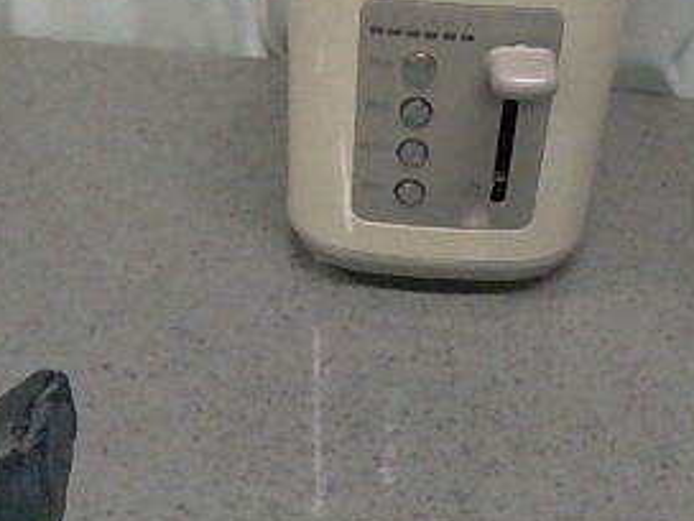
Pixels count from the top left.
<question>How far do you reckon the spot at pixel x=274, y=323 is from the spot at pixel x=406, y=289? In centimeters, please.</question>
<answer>7.1 cm or so.</answer>
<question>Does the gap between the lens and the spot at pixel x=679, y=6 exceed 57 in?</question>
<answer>No.</answer>
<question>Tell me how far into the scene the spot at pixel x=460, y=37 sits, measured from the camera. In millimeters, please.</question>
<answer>Approximately 419 mm.</answer>
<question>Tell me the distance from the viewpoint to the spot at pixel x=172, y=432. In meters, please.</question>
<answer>The spot at pixel x=172, y=432 sits about 0.428 m away.</answer>
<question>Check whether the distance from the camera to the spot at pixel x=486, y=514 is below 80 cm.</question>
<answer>Yes.</answer>
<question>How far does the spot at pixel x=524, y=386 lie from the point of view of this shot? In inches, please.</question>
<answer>Around 18.0 in.</answer>
